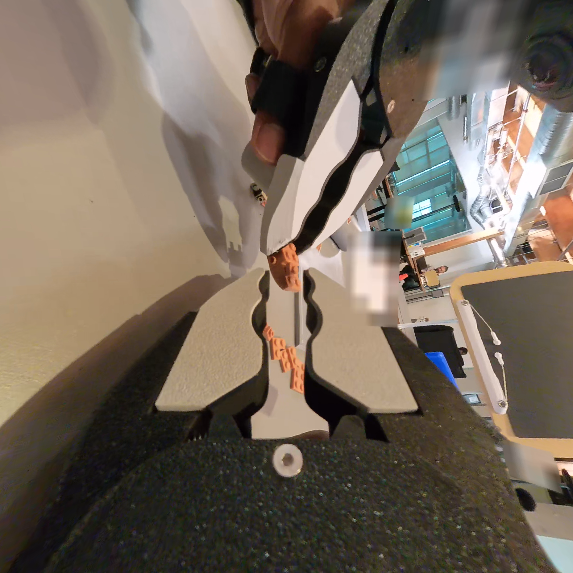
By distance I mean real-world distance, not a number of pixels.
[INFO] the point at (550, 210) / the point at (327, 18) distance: 599.9 centimeters
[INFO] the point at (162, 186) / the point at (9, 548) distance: 14.5 centimeters
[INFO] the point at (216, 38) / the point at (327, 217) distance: 23.1 centimeters
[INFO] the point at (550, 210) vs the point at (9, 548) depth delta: 404.5 centimeters
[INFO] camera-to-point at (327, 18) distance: 11.8 centimeters
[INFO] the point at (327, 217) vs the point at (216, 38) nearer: the point at (327, 217)
